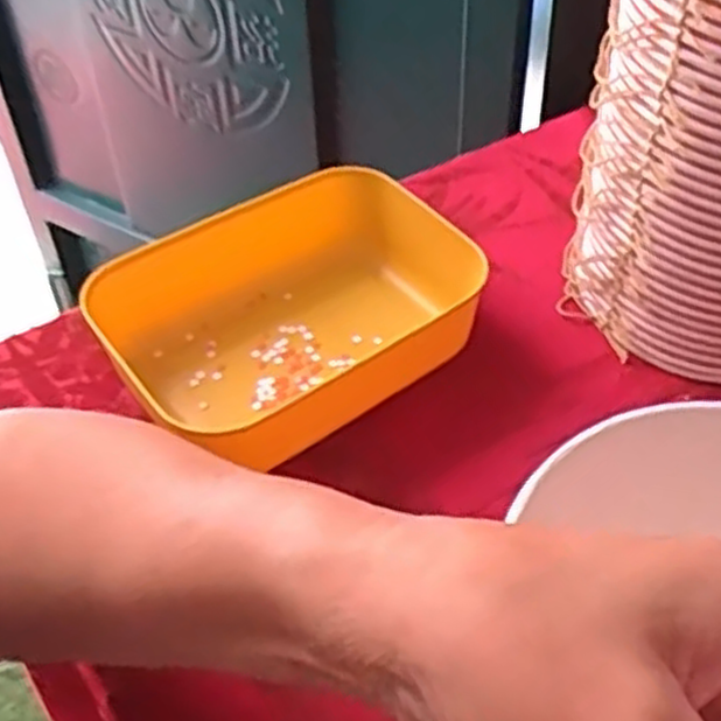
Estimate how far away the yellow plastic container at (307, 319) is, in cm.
49.6
